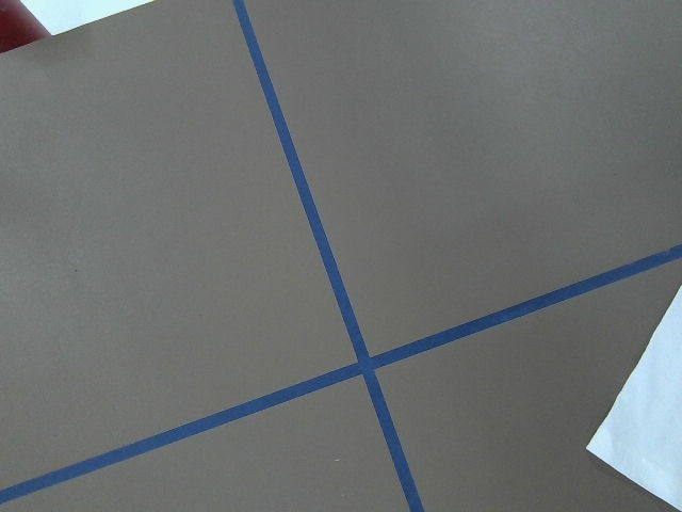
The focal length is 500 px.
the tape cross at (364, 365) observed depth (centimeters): 39.8
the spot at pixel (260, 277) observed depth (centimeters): 41.7
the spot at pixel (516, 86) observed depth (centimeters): 44.7
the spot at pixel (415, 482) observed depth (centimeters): 37.7
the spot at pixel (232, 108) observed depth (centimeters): 45.3
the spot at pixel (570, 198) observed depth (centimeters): 42.2
